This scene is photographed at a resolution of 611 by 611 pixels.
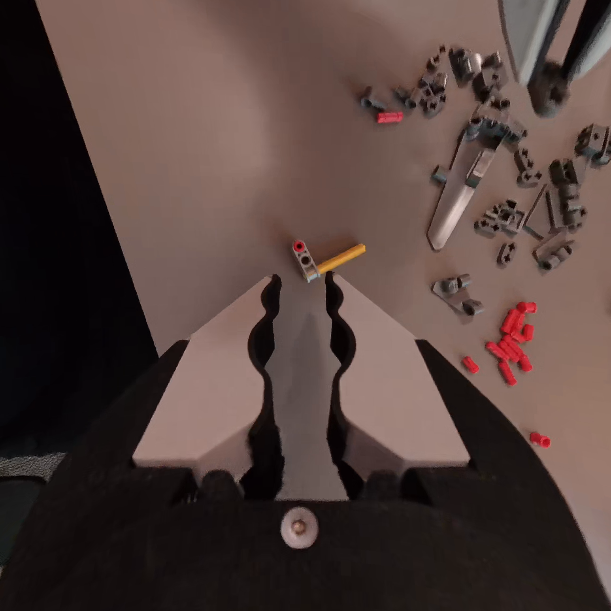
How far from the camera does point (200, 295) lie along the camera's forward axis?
0.574 feet

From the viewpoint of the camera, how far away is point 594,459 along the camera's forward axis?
20.4cm

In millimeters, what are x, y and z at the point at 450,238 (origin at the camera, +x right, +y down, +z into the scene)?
(89, -41, 196)

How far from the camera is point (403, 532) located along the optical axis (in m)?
0.049

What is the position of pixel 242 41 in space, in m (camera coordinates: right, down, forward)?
(-0.036, -0.150, 0.182)

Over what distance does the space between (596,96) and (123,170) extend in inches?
11.79

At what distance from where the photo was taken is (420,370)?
3.29 inches

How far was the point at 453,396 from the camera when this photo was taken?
7.7 cm

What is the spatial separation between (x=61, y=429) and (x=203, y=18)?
0.377 m

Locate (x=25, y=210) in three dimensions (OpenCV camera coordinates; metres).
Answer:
(-0.205, -0.069, 0.232)

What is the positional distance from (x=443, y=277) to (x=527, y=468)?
147 mm

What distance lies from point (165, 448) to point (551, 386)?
23.1 cm

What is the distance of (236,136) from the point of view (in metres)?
0.180

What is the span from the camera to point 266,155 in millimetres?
182

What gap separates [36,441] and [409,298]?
1.313ft

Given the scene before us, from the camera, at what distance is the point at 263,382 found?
0.259 feet

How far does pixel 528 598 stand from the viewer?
0.140ft

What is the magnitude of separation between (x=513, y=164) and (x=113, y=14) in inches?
9.72
